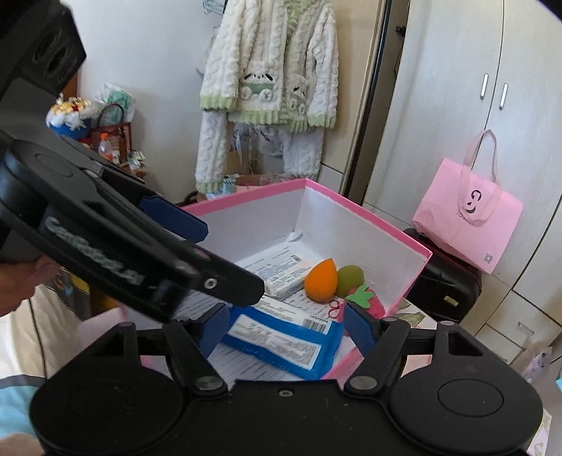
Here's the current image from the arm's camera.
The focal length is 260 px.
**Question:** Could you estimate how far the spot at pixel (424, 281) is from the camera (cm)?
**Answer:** About 71.4 cm.

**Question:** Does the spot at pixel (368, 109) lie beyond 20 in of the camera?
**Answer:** Yes.

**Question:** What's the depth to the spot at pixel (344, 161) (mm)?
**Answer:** About 1130 mm.

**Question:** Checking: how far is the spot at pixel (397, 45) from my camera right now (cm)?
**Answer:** About 82.2 cm.

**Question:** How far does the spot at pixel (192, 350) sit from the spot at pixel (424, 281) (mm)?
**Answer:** About 789 mm.

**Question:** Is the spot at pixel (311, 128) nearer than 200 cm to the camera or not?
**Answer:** Yes.

